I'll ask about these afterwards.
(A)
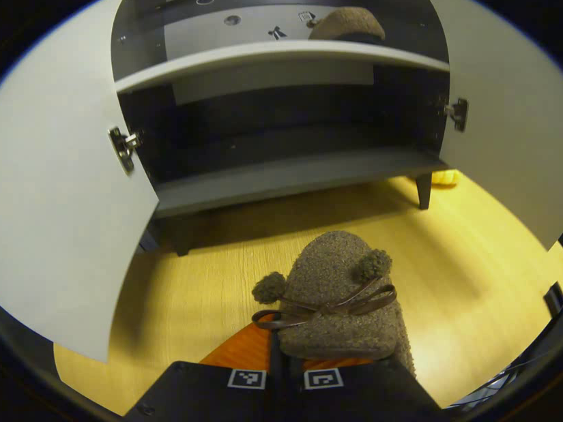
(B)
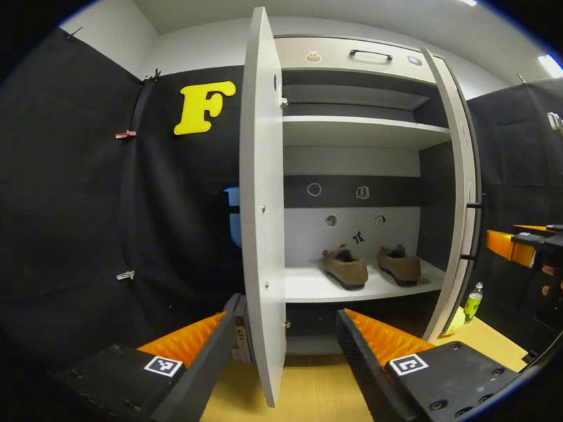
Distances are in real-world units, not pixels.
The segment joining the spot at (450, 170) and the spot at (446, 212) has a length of 0.143 metres.
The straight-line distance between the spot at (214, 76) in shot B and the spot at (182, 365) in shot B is 1.237 metres.
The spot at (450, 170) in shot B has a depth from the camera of 0.473 metres.
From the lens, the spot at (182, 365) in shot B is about 0.063 metres away.
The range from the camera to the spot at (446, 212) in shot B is 0.504 metres.
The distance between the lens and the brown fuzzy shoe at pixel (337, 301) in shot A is 0.114 metres.
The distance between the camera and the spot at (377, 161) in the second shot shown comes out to 0.676 metres.
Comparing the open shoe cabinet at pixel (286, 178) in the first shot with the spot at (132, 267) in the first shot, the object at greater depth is the spot at (132, 267) in the first shot.
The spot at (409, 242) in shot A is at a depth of 0.316 metres.
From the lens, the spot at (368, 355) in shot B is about 0.079 metres away.
